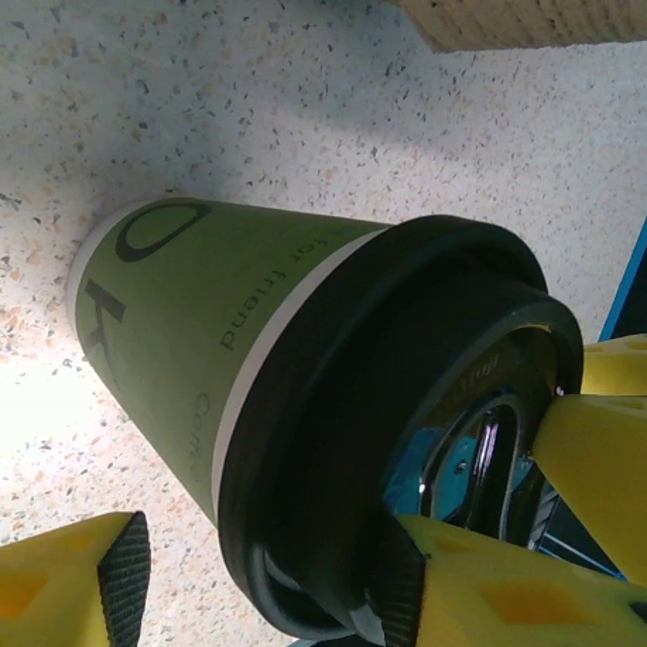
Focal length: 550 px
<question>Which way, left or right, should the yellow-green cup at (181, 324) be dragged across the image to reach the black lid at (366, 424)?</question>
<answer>right</answer>
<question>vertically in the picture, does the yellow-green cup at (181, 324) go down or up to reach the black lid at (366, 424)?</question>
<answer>down</answer>
